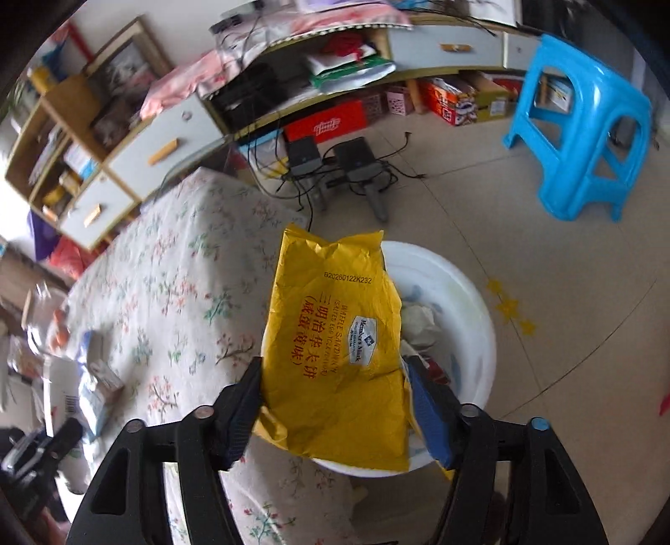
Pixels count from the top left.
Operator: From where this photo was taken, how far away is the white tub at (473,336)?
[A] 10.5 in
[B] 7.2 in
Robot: B
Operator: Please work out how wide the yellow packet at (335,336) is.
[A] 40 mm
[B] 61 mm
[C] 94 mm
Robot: B
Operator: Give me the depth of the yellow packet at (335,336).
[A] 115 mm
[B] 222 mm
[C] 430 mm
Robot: A
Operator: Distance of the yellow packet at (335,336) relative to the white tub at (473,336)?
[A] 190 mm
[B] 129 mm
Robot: B
